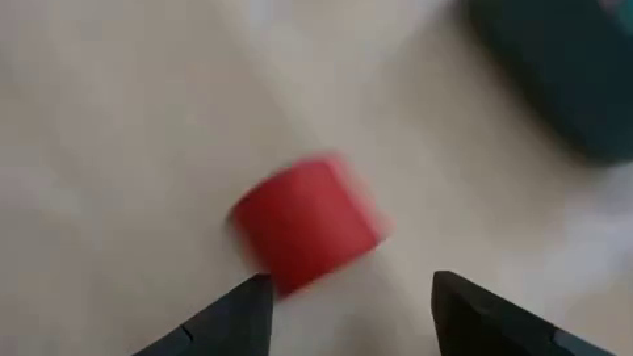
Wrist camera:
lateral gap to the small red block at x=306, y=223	1.3 centimeters to the left
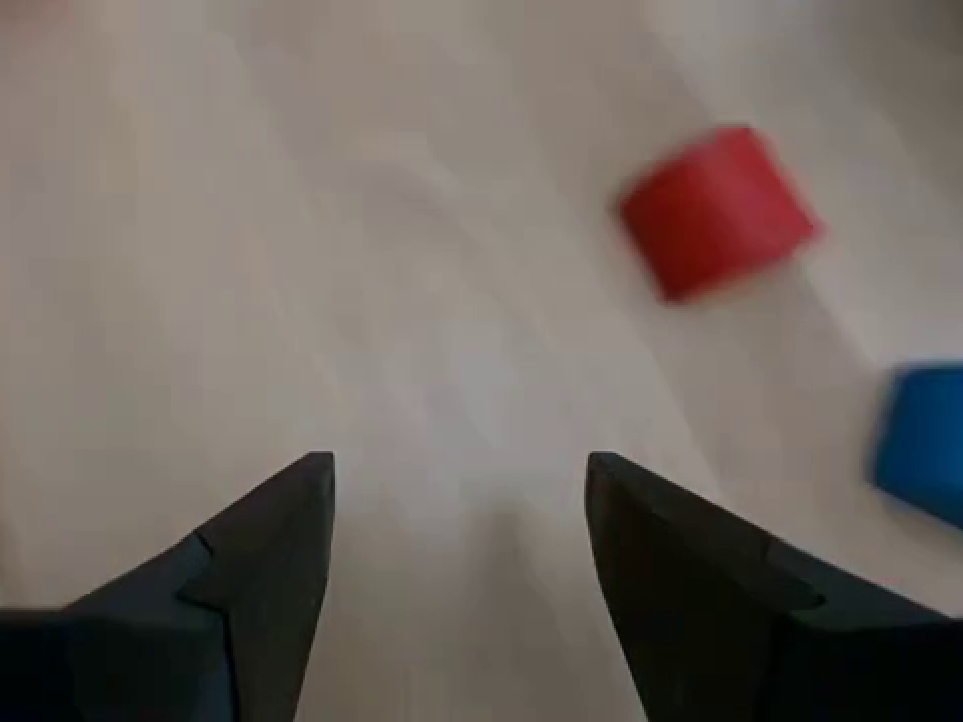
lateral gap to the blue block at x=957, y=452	10.4 centimeters to the right
